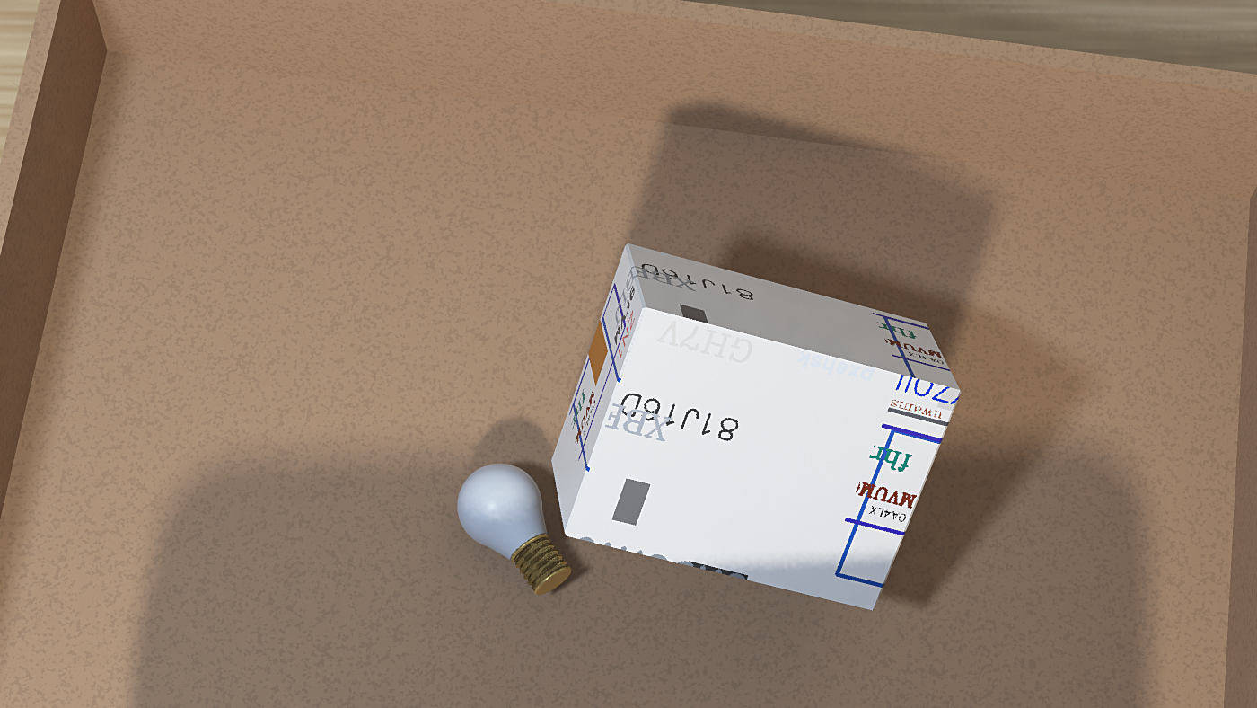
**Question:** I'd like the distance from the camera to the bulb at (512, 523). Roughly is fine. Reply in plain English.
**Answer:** Estimated at 34 inches.

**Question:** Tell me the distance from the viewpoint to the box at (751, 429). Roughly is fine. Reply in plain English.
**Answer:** Estimated at 33 inches.

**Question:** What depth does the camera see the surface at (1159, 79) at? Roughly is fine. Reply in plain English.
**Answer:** Around 35 inches.

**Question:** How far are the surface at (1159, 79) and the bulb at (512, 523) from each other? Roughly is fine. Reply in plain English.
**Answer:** I'd say 10 inches.

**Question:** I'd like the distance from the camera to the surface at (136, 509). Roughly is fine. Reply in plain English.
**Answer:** Estimated at 35 inches.

